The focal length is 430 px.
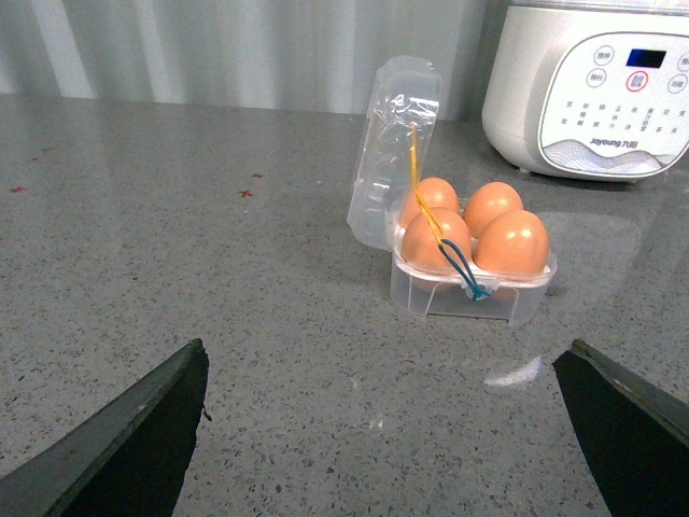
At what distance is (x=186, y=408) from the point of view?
0.290ft

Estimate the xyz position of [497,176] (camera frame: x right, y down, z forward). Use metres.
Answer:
(0.177, -0.102, 0.490)

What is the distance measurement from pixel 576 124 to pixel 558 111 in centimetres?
2.3

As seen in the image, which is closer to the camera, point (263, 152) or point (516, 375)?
point (516, 375)

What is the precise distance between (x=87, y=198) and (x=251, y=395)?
287mm

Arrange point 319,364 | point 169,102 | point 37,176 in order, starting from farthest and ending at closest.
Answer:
point 169,102 > point 37,176 > point 319,364

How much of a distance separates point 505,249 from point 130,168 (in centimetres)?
39.5

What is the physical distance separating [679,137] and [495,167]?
0.177 m

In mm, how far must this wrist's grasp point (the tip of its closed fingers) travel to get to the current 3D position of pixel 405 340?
153

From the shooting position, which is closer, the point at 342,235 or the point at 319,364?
the point at 319,364

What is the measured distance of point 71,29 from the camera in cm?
66.1

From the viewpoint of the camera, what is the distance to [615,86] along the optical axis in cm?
40.5

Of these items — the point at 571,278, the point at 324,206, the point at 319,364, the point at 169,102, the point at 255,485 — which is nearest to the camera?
the point at 255,485

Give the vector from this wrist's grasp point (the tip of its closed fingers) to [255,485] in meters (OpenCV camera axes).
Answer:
(-0.045, 0.068, 0.072)

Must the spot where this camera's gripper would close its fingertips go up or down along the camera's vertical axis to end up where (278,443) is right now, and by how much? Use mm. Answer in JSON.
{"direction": "down", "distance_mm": 58}

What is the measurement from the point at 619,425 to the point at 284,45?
0.709 metres

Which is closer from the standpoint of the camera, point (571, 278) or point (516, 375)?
point (516, 375)

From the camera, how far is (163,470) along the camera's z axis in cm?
8.0

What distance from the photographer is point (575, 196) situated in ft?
1.488

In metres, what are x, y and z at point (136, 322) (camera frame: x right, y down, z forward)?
(-0.122, 0.034, 0.252)

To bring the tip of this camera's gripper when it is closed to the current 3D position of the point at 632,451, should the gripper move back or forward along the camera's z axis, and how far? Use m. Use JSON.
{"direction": "back", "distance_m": 0.023}

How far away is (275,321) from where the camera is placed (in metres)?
0.259

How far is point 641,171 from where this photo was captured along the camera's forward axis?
17.49 inches

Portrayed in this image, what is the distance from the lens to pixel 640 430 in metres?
0.077

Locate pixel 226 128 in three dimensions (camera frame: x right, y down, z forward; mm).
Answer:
(-167, -194, 611)

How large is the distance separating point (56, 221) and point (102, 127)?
29.2 cm

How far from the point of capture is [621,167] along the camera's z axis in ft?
1.450
